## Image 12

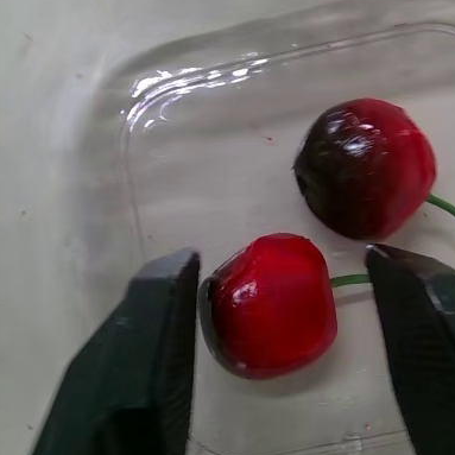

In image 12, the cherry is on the right.
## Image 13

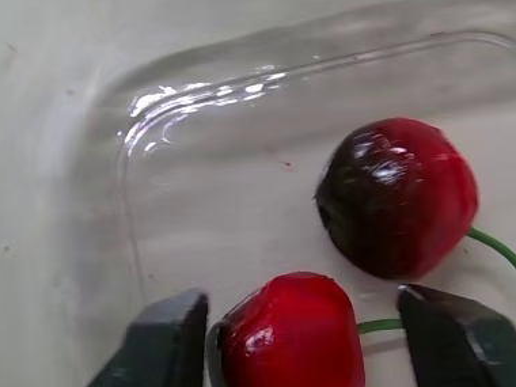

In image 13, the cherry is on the right.
